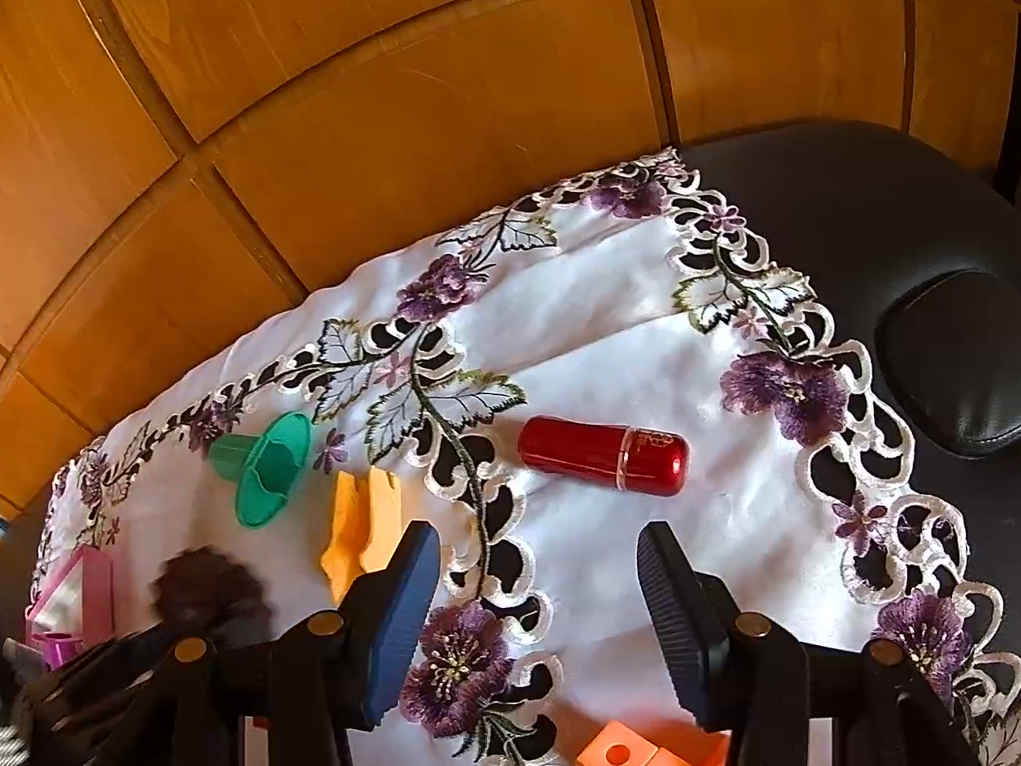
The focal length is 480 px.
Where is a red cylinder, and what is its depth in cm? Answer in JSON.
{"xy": [635, 459], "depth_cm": 18.2}
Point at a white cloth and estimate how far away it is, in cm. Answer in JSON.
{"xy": [576, 306], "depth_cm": 26.7}
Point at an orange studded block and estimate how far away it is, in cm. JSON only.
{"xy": [618, 753], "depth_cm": 12.4}
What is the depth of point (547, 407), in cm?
23.4
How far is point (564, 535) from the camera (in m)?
0.196
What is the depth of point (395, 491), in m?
0.225
